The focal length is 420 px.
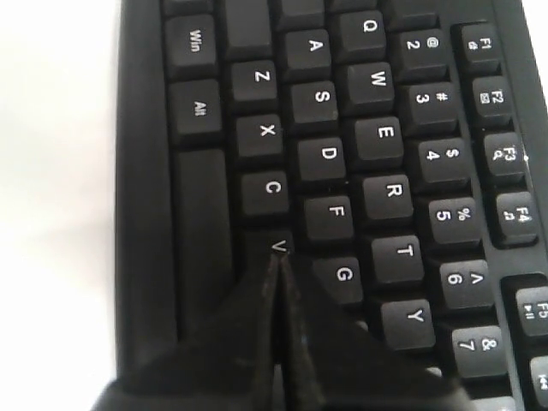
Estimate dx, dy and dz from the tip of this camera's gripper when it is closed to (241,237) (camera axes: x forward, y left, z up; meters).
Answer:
(0.010, 0.012, 0.019)

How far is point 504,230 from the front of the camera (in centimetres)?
12.8

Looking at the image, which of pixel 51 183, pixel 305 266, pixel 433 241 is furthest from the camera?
pixel 51 183

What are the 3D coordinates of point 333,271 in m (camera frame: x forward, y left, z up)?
(0.127, -0.018, -0.025)

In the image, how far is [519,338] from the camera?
12.3 cm

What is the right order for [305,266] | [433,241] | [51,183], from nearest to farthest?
[305,266] < [433,241] < [51,183]

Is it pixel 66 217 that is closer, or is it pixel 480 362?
pixel 480 362

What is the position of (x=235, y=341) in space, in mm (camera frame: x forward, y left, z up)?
(72, 6, -26)

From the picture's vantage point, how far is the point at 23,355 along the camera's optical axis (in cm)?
13.9

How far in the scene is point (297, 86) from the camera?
138 millimetres

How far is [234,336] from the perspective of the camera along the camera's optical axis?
74 millimetres

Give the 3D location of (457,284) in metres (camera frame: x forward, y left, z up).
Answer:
(0.125, -0.054, -0.028)

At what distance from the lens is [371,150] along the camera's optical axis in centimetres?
13.4

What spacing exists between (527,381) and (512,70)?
96 millimetres

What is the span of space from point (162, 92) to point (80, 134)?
36 millimetres

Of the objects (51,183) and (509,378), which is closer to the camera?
(509,378)

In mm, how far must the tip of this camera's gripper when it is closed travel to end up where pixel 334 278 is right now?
19

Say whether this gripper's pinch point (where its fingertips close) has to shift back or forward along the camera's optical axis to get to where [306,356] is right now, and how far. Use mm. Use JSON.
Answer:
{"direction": "back", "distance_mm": 55}

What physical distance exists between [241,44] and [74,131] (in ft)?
0.221

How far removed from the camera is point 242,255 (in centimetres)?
12.9

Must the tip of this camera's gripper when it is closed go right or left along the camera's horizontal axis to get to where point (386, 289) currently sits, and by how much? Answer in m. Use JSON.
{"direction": "right", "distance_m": 0.032}

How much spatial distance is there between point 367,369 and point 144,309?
0.289 ft

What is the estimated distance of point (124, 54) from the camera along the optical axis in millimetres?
148

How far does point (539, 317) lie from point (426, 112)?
69 mm

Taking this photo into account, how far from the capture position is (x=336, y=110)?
136mm

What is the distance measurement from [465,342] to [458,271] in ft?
0.065

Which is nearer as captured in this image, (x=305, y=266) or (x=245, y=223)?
(x=305, y=266)
